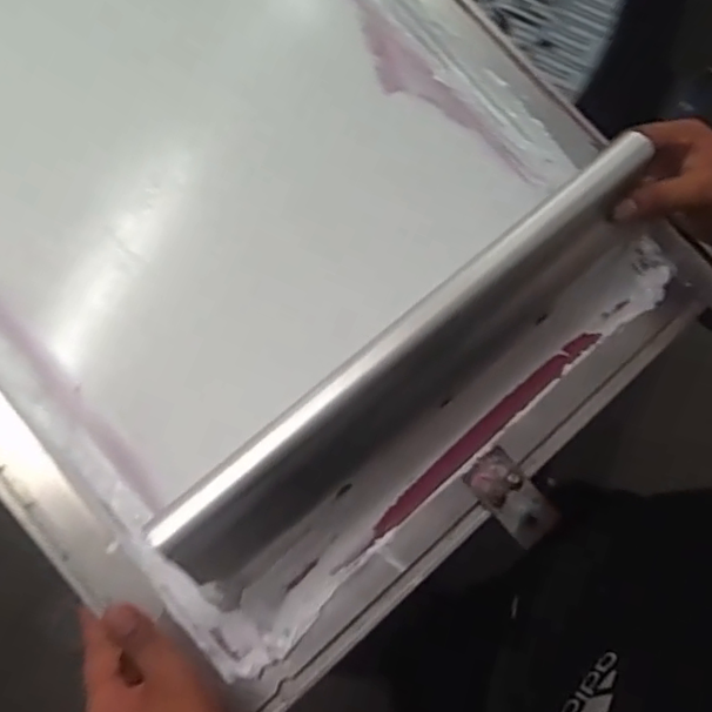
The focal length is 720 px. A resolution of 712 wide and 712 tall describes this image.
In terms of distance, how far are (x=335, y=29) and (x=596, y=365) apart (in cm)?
35.5

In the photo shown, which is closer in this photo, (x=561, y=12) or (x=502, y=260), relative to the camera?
(x=502, y=260)

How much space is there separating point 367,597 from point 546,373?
22.4cm

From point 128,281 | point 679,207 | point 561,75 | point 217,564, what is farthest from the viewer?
point 561,75

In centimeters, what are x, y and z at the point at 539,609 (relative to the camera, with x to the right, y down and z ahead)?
(13.7, 18.9, 54.0)

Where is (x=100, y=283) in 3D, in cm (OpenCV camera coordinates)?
(-19.2, -5.4, 54.3)

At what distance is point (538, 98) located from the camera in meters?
0.596

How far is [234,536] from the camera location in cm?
43.4

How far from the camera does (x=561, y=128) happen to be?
1.948 ft

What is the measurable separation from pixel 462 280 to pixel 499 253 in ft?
0.115

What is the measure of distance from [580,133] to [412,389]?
0.914ft

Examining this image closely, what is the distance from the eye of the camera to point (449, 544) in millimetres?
515

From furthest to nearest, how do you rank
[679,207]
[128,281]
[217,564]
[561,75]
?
[561,75]
[128,281]
[679,207]
[217,564]

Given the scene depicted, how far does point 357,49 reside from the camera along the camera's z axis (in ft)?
2.018

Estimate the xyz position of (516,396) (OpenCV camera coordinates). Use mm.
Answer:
(127, 32, 572)

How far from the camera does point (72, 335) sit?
537 millimetres

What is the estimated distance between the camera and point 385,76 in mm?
617

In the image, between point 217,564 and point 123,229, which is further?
point 123,229

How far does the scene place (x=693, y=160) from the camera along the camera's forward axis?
1.634ft

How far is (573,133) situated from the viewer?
23.36 inches

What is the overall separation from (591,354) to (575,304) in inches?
2.32

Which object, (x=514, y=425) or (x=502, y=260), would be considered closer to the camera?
(x=502, y=260)

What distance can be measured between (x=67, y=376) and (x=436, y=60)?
0.398 m
